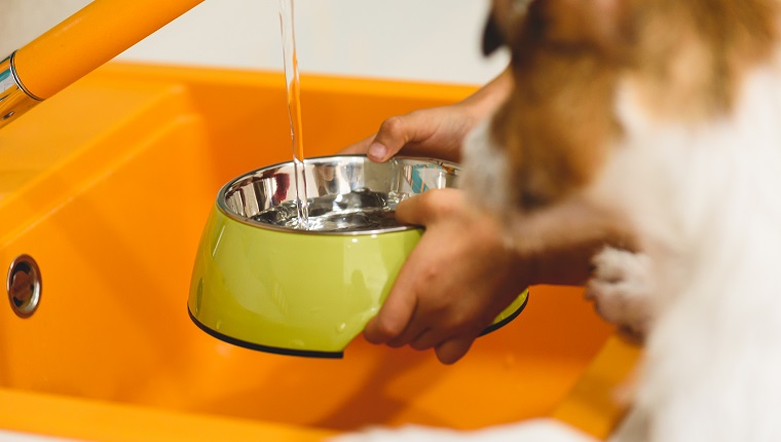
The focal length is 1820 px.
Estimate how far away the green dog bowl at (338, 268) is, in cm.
99.0
